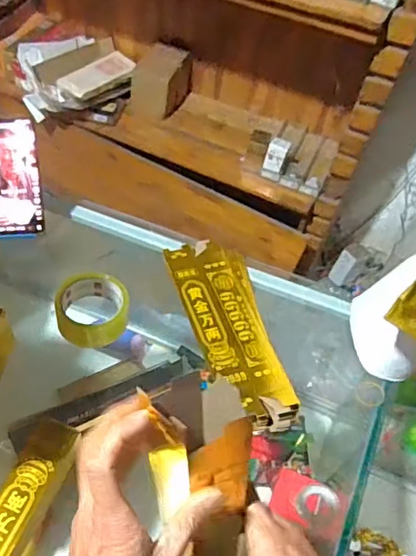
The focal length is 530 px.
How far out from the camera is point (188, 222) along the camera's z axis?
1.727 meters

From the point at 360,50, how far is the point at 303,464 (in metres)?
0.908

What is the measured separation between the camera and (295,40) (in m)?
1.813

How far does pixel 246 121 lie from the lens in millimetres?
1750

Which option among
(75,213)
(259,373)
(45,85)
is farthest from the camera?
(45,85)

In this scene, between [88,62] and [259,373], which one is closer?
[259,373]

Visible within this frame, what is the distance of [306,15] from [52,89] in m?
0.727

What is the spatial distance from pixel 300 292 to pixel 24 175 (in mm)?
410

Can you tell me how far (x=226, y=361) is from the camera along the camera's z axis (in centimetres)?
63.8

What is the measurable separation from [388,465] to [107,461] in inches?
26.69

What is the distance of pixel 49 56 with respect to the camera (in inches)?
67.15

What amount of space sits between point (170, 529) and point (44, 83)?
1634 mm

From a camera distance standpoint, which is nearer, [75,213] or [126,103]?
[75,213]

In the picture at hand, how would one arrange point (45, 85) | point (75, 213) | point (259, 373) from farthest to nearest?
1. point (45, 85)
2. point (75, 213)
3. point (259, 373)

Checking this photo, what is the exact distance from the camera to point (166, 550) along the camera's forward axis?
0.294m

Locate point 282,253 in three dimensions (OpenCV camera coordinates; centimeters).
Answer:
(19.9, -5.1, 161.0)

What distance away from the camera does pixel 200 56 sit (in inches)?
69.73

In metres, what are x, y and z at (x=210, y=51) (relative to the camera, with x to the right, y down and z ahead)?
(-0.015, -0.646, 1.793)

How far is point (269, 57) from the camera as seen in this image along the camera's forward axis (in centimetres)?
184.2

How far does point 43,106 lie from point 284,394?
133.0cm

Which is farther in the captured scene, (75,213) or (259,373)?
(75,213)

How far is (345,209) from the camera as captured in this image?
6.081ft

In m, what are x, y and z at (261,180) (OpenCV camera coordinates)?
(0.134, -0.249, 1.619)
